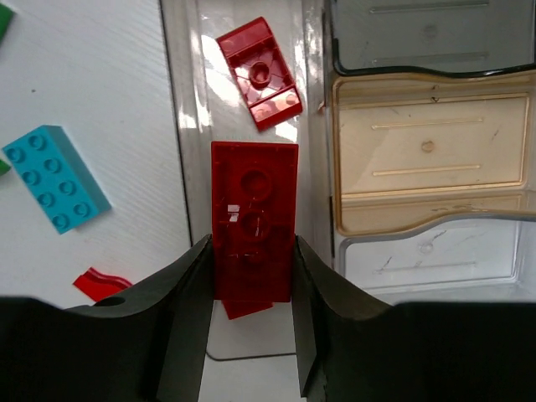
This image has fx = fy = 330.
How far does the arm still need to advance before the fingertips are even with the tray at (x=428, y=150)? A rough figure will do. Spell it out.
four inches
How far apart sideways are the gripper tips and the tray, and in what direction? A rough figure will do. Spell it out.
right by five inches
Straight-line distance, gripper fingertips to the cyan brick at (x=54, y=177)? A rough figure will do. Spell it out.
six inches
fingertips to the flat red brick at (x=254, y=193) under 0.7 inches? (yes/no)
no
